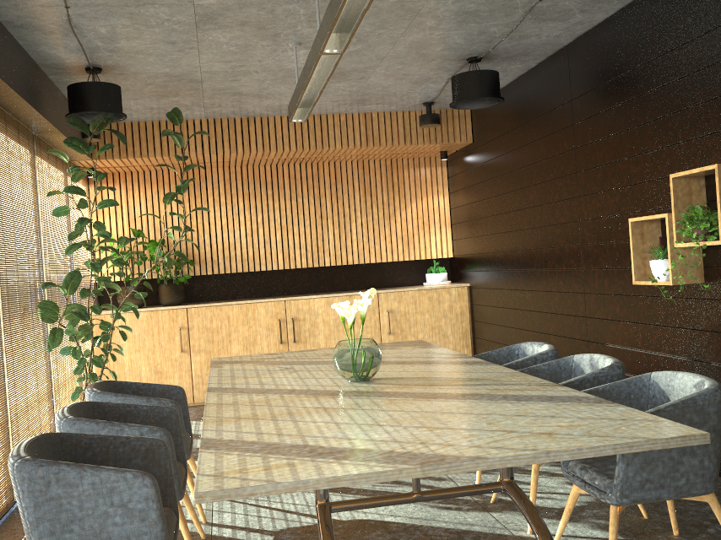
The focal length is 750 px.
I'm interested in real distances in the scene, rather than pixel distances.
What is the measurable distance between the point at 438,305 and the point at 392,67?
12.2ft

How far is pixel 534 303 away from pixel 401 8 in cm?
366

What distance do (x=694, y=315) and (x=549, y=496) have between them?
1647mm

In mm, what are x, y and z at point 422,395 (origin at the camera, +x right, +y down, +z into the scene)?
(317, 642, 3840)

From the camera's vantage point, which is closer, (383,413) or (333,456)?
(333,456)

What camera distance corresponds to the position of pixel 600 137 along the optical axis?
641 cm

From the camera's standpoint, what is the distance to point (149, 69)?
6646 millimetres

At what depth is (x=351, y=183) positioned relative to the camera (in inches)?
408

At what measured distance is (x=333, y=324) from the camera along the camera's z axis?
31.8ft

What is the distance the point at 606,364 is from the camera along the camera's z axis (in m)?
4.63

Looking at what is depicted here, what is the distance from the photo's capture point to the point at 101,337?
7.44m

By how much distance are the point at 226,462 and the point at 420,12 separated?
409cm

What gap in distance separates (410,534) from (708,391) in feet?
6.19

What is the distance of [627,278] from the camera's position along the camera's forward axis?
614 cm

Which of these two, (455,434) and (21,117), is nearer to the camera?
(455,434)

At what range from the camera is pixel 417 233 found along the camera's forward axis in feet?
34.5

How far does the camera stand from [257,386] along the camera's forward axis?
4.50 m

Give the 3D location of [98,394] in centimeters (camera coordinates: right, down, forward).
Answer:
(-169, 80, 478)

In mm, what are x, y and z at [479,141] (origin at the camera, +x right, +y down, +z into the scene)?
(1462, -1589, 9291)

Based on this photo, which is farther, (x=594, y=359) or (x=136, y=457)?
(x=594, y=359)

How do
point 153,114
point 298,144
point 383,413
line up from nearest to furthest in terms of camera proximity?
point 383,413
point 153,114
point 298,144

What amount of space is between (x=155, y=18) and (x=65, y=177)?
139 inches

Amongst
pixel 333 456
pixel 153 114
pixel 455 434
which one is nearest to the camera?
pixel 333 456
